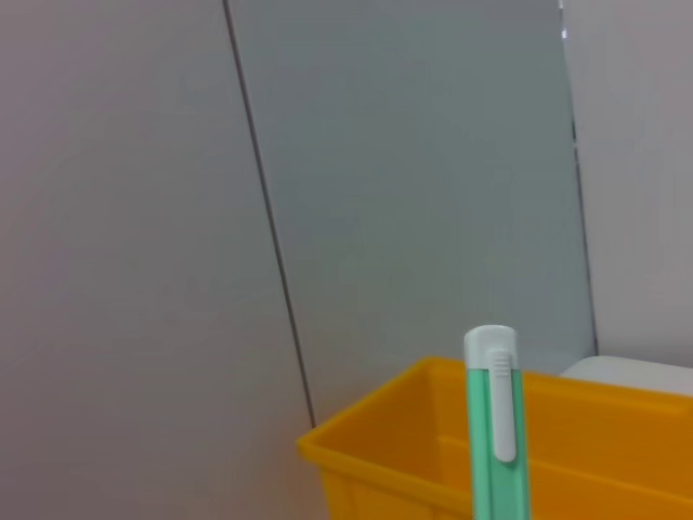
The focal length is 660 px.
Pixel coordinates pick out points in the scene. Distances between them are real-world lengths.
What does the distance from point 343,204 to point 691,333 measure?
43.4 centimetres

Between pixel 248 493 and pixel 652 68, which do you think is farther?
pixel 652 68

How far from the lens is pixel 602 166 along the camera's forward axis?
0.70 meters

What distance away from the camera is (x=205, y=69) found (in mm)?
407

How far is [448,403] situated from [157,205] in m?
0.25

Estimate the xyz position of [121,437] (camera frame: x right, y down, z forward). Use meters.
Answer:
(-0.126, 0.101, 0.386)

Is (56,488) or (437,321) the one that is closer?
(56,488)

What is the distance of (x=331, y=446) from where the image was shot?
1.381ft

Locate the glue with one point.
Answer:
(496, 432)

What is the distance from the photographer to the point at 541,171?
0.67 meters

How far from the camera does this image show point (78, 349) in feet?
1.20

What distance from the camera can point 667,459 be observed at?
0.39m

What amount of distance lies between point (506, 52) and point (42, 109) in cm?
42.5

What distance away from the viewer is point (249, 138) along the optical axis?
1.413 feet

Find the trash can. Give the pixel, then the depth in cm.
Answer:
(389, 455), 45.8 cm

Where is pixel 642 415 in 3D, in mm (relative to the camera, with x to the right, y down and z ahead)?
(178, 89, 391)

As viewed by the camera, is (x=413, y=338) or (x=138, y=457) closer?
(x=138, y=457)

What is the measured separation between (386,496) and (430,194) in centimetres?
26.9

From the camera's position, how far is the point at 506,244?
631 mm
